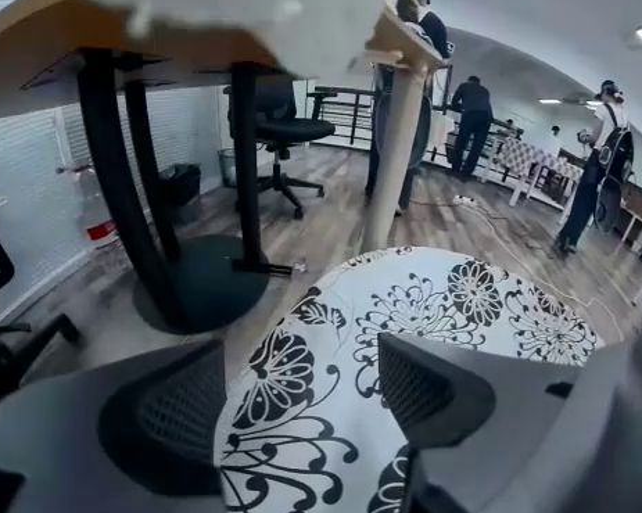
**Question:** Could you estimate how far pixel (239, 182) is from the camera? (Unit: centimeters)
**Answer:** 64.5 centimetres.

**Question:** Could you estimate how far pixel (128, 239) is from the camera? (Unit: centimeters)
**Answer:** 35.3 centimetres.

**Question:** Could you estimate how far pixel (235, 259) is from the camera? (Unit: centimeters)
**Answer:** 83.7 centimetres.

